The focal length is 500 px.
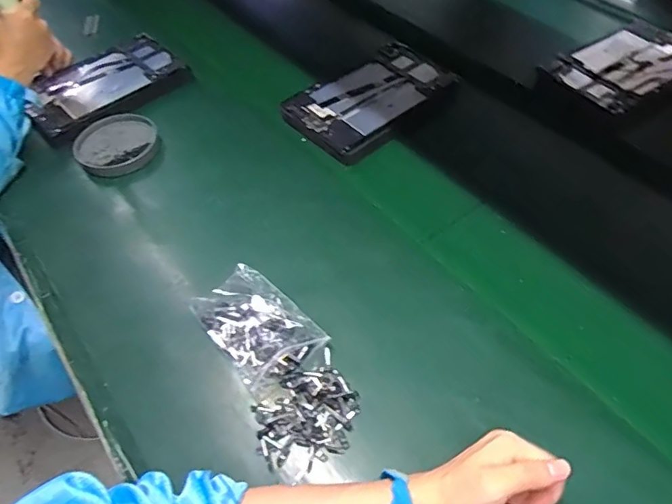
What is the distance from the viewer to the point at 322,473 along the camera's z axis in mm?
447

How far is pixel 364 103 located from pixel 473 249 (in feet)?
0.959

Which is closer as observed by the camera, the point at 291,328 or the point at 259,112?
the point at 291,328

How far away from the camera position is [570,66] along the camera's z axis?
0.773 meters

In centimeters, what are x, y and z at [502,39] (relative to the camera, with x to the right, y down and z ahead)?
(51.2, -65.4, 153.7)

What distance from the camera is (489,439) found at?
0.396 m

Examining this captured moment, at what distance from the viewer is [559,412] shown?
475 millimetres

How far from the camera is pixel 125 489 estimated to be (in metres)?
0.383

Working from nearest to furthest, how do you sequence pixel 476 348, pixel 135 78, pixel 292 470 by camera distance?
1. pixel 292 470
2. pixel 476 348
3. pixel 135 78

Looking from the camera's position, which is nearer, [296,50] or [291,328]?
[291,328]

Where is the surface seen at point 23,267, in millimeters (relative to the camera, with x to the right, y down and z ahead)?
(-377, 19, 602)

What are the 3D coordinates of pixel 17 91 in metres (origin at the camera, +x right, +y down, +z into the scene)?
(-0.454, -0.228, 0.711)

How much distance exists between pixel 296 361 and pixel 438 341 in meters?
0.147

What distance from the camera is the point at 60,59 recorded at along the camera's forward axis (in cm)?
82.0

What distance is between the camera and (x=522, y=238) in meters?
0.607

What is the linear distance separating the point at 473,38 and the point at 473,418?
1523 mm

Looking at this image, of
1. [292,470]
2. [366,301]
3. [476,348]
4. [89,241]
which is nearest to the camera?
[292,470]

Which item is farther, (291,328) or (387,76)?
(387,76)

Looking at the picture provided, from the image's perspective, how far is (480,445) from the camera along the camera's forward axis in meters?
0.396

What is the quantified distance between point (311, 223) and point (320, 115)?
0.187 metres

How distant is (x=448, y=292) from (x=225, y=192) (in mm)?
321

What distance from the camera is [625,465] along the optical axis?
1.487 ft

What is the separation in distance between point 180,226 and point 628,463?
550 millimetres
